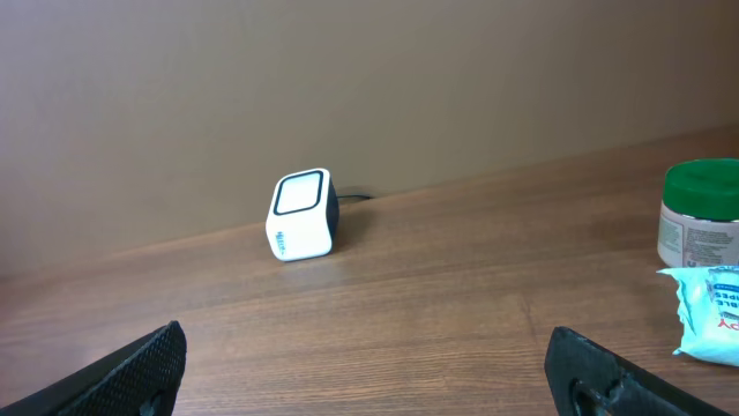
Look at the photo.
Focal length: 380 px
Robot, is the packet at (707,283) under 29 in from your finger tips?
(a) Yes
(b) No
(a) Yes
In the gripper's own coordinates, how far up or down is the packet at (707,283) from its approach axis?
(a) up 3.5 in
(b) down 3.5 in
(b) down 3.5 in
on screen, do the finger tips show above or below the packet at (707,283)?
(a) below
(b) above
(a) below
